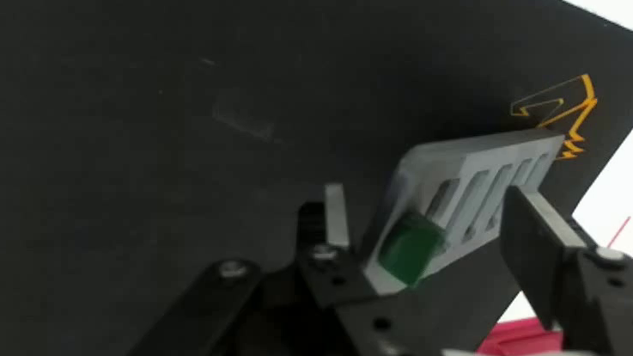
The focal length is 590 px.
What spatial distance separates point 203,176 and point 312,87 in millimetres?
52

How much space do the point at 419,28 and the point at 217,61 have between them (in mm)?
74

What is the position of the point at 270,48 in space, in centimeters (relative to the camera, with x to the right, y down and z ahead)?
(-1.6, -4.4, 19.7)

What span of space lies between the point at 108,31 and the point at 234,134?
0.057 metres

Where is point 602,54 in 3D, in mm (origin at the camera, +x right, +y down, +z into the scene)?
(120, -52, 246)

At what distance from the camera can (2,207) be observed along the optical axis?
201 mm

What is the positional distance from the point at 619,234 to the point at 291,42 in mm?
235

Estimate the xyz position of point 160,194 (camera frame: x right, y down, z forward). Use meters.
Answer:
(-0.058, 0.006, 0.218)

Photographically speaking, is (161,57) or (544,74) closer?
(161,57)

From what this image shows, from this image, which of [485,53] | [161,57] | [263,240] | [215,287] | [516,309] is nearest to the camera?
[215,287]

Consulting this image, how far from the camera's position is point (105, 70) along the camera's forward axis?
0.184 metres

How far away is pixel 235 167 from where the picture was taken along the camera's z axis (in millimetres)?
221

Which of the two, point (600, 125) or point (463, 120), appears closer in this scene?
point (463, 120)

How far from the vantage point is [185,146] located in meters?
0.209

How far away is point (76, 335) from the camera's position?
0.246 m

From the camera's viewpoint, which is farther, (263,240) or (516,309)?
(516,309)

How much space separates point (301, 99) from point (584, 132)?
0.141m

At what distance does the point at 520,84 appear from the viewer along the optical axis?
240 millimetres

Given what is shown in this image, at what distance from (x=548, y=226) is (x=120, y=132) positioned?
0.137 m

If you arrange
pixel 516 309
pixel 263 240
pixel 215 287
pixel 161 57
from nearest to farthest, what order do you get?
pixel 215 287 → pixel 161 57 → pixel 263 240 → pixel 516 309

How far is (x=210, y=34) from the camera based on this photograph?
0.615 feet

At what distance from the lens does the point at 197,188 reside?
0.221 metres

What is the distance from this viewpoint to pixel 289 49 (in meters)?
0.199
